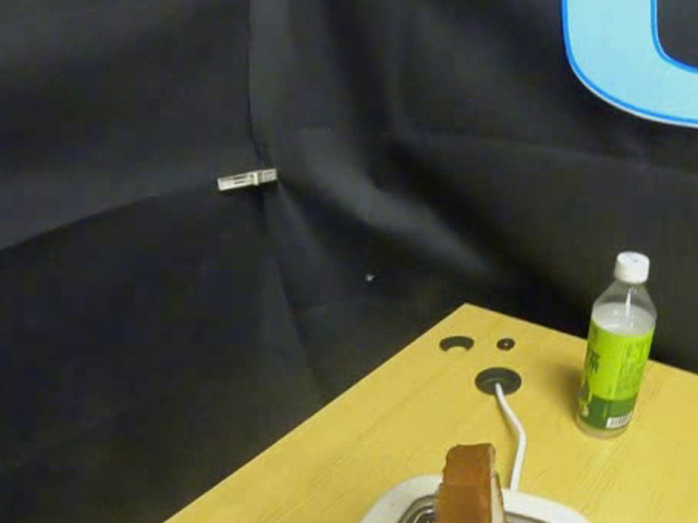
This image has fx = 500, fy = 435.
Based on this photo, what's the distance between the green-labelled bottle located at (617,347) and the point at (681,410)? In cm, please. Round it.

17

how far away is the point at (287,485) from the camera in this shot
In cm, please. Round it.

46

Depth difference? the point at (220,230) vs. the point at (599,261). In cm, please. Round it.

23

how far away is the point at (672,273) from the camera in this shot
In cm, please. Round it.

55

